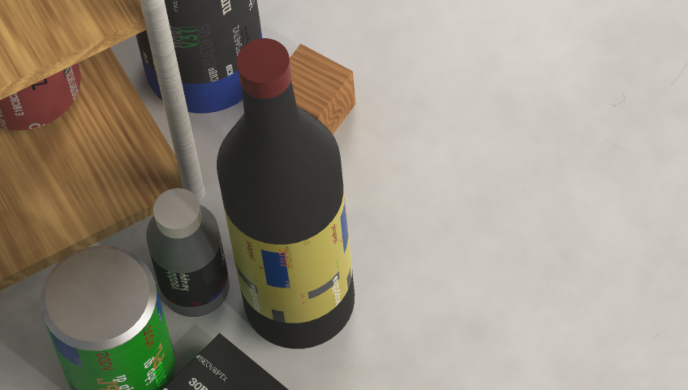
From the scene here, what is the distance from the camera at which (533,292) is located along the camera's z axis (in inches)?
60.75

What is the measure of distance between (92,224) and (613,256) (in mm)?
359

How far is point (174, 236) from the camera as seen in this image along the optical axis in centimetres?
146.5

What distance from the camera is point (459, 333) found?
1.531 m

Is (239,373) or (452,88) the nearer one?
(239,373)

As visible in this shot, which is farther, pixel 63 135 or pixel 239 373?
pixel 63 135

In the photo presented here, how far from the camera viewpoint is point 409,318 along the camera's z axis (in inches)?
60.56

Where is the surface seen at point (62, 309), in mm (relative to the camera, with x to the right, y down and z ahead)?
(-177, 72, 1431)

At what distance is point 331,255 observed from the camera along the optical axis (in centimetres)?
144.0

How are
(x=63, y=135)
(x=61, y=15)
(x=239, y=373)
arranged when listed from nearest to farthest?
(x=61, y=15) → (x=239, y=373) → (x=63, y=135)

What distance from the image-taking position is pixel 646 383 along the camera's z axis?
1.506m

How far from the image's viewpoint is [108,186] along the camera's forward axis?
1.585 metres

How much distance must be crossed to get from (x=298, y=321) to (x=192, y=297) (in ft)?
0.256

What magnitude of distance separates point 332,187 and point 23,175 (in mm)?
307

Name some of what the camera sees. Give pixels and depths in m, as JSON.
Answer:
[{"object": "bottle", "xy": [285, 208], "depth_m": 1.366}]

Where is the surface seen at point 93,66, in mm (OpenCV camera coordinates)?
(-180, -92, 1635)

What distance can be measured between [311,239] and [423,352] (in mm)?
162

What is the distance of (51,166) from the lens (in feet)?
5.234
